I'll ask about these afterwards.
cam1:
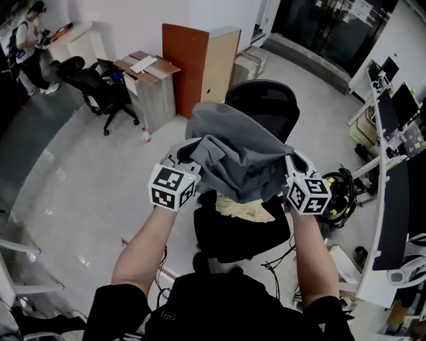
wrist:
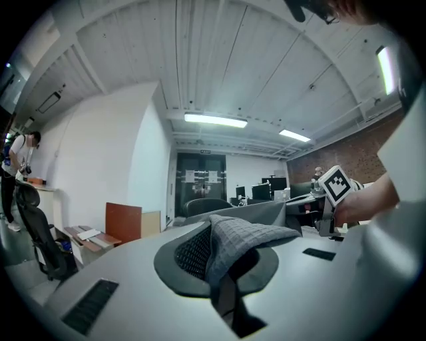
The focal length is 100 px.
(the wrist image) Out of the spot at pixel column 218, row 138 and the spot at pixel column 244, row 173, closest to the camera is the spot at pixel column 218, row 138.
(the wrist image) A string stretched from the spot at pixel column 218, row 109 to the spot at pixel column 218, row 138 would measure one hundred centimetres.
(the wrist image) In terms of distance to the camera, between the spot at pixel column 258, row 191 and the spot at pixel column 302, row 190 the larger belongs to the spot at pixel column 258, row 191.
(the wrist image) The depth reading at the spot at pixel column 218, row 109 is two hundred centimetres.
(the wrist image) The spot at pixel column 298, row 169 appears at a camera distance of three hundred sixty centimetres.
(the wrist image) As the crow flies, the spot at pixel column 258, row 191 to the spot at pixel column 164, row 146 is two hundred twenty-four centimetres.
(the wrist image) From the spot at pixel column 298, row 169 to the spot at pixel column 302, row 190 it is three hundred sixty-five centimetres.
